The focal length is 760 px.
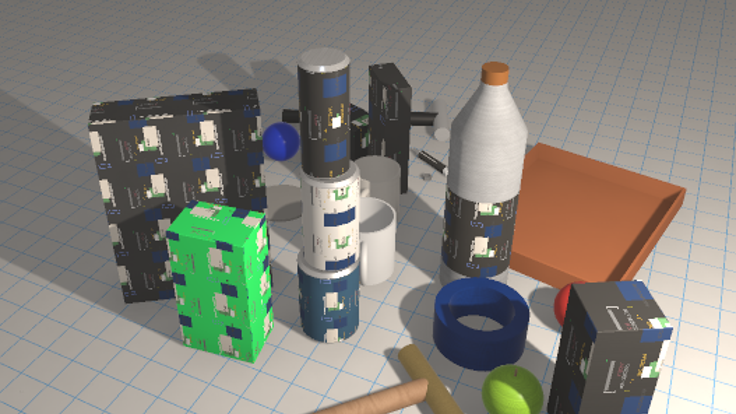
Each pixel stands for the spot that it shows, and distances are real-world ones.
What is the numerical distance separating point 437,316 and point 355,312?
9.8 cm

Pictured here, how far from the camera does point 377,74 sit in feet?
3.718

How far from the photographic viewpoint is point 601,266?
1.066 metres

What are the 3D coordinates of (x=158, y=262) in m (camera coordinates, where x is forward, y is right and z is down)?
(0.957, -0.269, 0.071)

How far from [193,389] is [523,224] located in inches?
21.11

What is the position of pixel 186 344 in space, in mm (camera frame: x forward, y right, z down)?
(924, -223, 169)

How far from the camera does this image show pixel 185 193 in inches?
35.68

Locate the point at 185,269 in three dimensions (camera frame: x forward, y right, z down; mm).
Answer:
(850, -208, 71)

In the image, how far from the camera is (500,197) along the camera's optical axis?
0.915 m

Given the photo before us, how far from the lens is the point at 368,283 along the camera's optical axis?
102.5cm

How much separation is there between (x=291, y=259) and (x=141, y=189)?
0.850ft

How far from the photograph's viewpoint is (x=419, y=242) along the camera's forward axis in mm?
1105

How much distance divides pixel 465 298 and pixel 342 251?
19.3cm

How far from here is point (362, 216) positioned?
1.060 metres

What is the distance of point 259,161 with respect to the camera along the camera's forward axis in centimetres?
90.2

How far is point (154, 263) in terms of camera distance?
0.957 m
